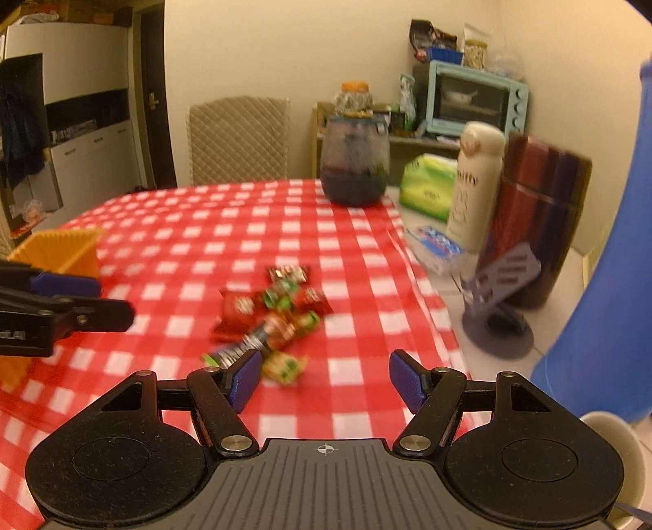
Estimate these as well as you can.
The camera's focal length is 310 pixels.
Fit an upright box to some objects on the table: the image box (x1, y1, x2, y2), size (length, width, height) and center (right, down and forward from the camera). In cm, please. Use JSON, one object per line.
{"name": "wrapped candy", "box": [262, 351, 307, 386], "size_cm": [3.3, 2.4, 1.6], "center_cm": [-3.5, 8.5, 23.6]}
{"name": "wrapped candy", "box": [293, 287, 334, 318], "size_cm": [3.7, 2.8, 1.6], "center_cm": [-1.3, 3.9, 30.7]}

